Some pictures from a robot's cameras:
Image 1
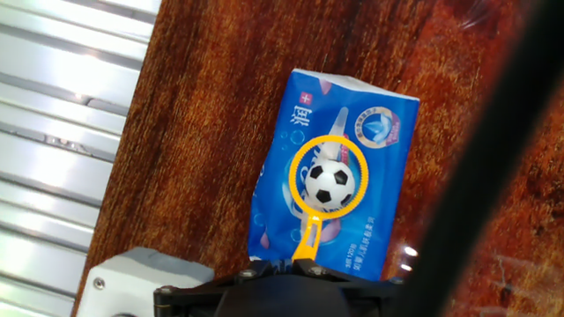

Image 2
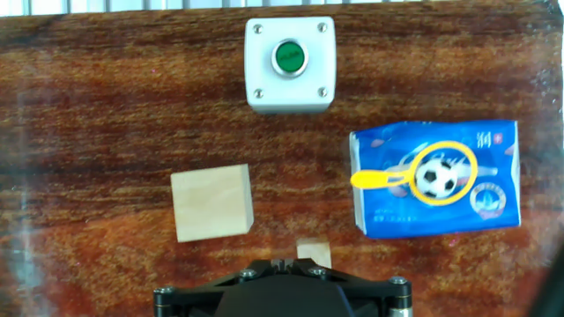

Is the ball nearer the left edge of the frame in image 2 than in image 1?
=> no
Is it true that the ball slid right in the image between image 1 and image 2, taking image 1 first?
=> yes
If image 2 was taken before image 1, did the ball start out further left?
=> no
